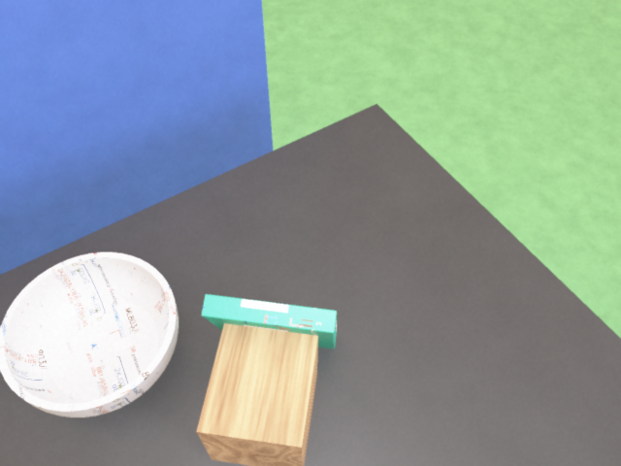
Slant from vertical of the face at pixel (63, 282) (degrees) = 12
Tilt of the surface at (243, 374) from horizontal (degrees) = 0
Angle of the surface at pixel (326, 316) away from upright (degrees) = 72
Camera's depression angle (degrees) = 54
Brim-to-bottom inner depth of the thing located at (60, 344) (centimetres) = 4
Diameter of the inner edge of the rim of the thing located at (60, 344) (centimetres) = 12
